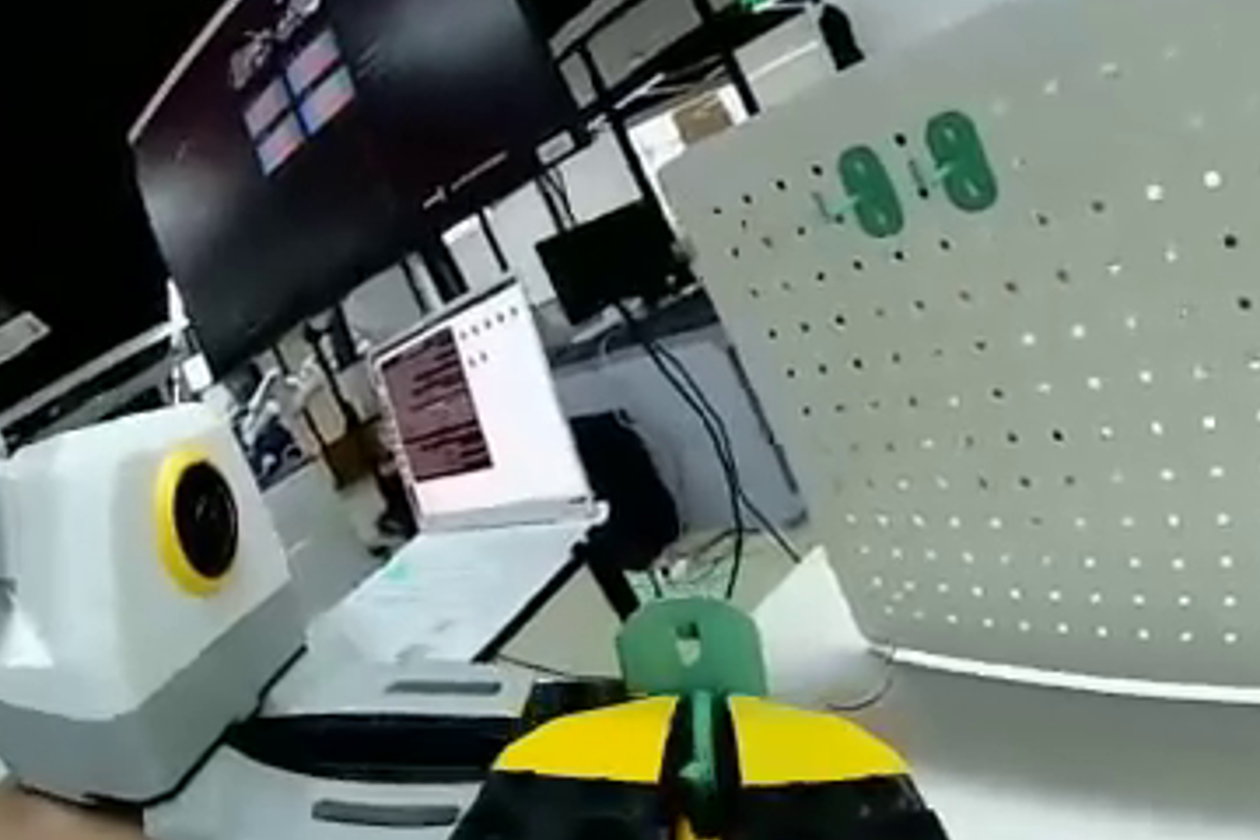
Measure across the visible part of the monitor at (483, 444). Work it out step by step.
True size ≈ 23.5 cm
Endpoints: (441, 312), (507, 518)
Size in pixels = √((507 - 441)² + (518 - 312)²) = 216 px
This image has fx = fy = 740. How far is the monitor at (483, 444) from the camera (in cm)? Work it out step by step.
Depth = focal length · true size / size in pixels = 740 · 23.5 / 216 = 80.5 cm
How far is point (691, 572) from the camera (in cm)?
242.2
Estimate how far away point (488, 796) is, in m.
0.07
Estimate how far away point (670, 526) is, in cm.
268.4
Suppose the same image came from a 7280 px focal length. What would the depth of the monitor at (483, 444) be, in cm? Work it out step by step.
Depth = focal length · true size / size in pixels = 7280 · 23.5 / 216 = 792.0 cm
